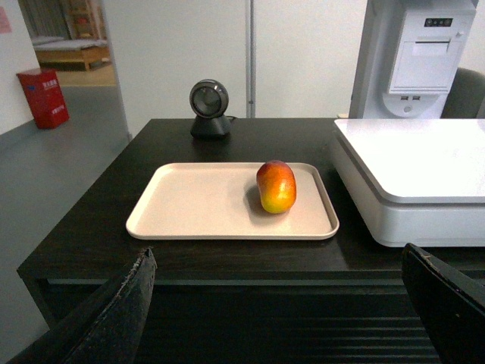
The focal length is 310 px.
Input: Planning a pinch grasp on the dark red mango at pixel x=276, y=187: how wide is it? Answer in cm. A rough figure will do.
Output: Probably around 6 centimeters.
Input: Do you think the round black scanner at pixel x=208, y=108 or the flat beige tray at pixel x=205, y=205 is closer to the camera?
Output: The nearer one is the flat beige tray.
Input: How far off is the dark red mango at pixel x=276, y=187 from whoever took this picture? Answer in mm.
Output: 449 millimeters from the camera.
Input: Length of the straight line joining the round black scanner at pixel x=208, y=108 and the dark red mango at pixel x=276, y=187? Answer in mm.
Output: roughly 364 millimeters
